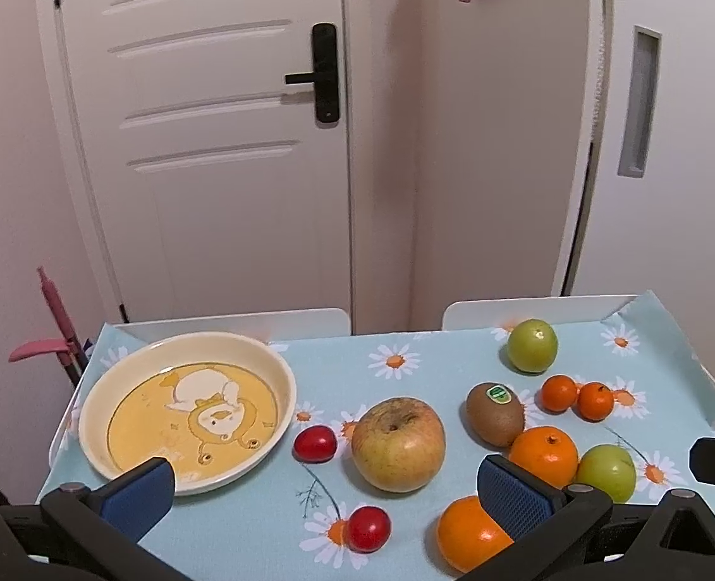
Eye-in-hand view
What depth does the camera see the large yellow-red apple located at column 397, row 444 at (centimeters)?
~31.7 cm
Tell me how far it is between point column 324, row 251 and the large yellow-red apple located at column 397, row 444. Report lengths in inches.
~44.9 in
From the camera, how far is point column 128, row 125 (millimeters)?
~1147 mm
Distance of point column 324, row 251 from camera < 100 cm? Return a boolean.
False
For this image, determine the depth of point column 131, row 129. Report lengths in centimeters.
~115.5 cm
